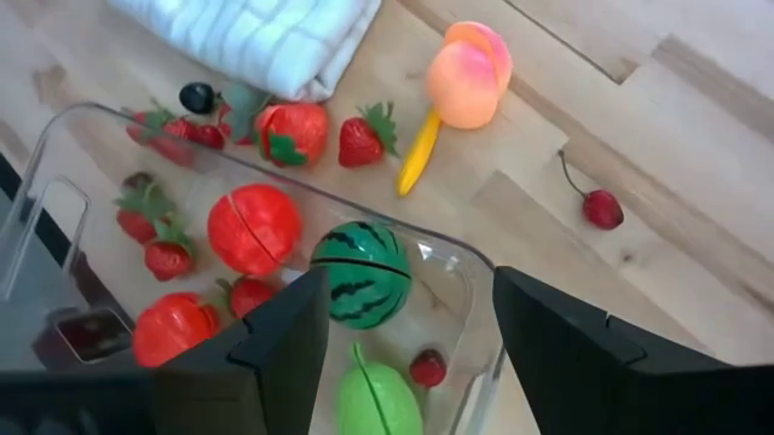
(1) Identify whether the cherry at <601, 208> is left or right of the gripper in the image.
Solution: right
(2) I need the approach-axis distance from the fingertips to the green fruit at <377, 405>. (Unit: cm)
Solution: 7 centimetres
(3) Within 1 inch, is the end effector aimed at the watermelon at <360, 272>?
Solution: no
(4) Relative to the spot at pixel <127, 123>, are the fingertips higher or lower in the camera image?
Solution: lower
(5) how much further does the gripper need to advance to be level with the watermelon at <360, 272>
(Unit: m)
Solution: 0.09 metres
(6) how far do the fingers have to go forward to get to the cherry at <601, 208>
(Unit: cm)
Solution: 12 centimetres
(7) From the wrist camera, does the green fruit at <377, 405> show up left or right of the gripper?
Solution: left
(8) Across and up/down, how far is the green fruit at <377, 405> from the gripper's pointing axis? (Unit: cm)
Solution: 1 centimetre left, 12 centimetres down
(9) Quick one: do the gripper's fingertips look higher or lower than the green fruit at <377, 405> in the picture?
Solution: higher
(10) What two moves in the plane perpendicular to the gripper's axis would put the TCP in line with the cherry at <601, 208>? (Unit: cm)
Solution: 12 centimetres right, 2 centimetres down
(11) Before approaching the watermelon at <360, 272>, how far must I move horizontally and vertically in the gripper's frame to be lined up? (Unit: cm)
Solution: 2 centimetres left, 5 centimetres down
